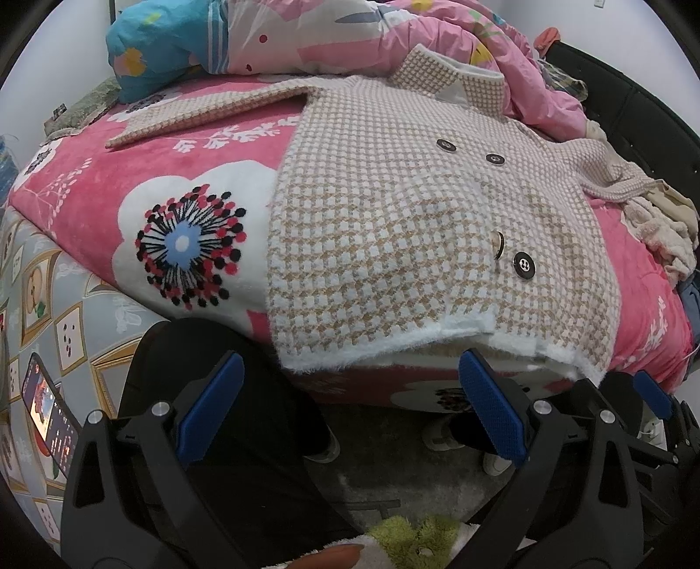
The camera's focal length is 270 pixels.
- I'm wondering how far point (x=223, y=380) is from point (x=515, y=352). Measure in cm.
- 22.4 cm
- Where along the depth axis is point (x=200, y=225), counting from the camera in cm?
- 21.7 cm
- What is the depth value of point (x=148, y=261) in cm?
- 21.6 cm
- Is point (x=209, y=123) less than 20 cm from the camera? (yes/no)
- No
